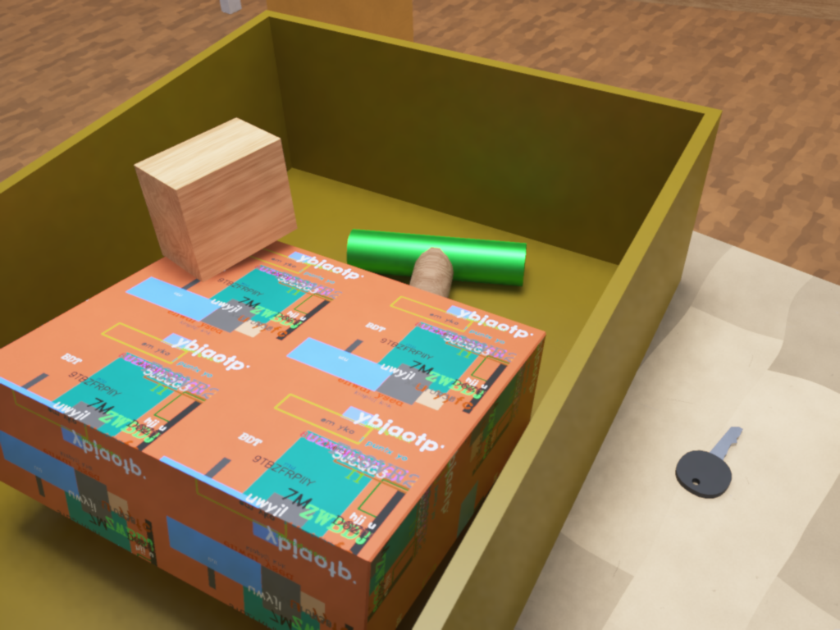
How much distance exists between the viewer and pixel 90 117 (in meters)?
2.261

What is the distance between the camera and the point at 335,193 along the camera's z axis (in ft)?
1.990

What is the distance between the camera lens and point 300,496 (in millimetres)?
305

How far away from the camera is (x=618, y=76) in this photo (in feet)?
7.710

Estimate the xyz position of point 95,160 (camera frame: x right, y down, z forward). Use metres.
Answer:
(-0.177, -0.084, 0.459)

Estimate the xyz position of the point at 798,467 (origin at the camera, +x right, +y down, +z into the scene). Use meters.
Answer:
(0.192, 0.077, 0.427)

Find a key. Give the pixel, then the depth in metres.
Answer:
(708,467), 0.423 metres

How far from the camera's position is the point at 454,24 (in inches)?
103.21

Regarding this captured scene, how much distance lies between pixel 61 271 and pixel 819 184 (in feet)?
6.191

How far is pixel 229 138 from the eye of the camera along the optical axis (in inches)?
16.72

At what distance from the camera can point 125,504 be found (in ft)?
1.123

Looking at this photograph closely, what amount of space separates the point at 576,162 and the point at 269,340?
228 mm

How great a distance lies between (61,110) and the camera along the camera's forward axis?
229.4cm

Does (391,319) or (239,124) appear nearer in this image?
(391,319)

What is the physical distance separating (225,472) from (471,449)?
10.2 centimetres

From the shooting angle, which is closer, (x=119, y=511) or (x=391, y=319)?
(x=119, y=511)

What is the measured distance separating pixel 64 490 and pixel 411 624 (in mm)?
161

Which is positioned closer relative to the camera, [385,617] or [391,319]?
[385,617]
